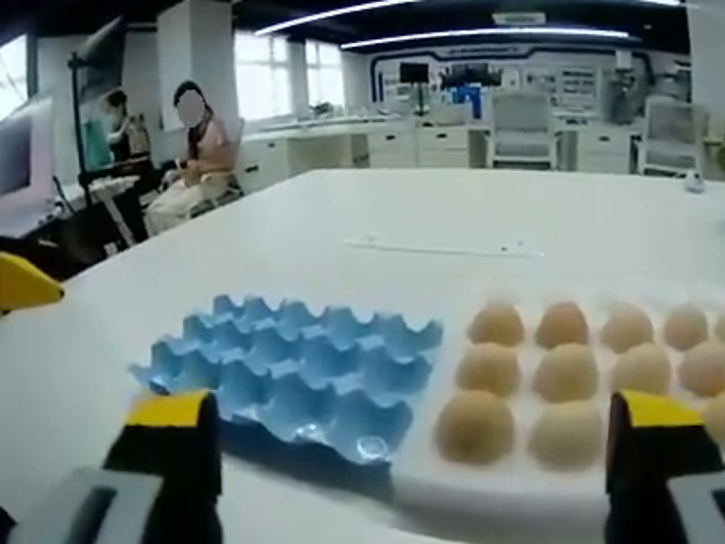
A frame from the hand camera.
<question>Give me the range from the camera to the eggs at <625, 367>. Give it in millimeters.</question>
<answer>195 millimeters</answer>
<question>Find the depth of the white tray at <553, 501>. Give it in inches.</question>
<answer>5.7 inches</answer>
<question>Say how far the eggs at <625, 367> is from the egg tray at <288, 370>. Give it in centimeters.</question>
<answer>22.5 centimeters</answer>
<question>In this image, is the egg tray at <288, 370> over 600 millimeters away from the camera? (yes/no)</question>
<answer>No</answer>
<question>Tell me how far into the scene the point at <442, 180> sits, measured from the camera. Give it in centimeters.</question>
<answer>91.9 centimeters</answer>
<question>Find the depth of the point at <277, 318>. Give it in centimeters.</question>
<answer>35.4 centimeters</answer>
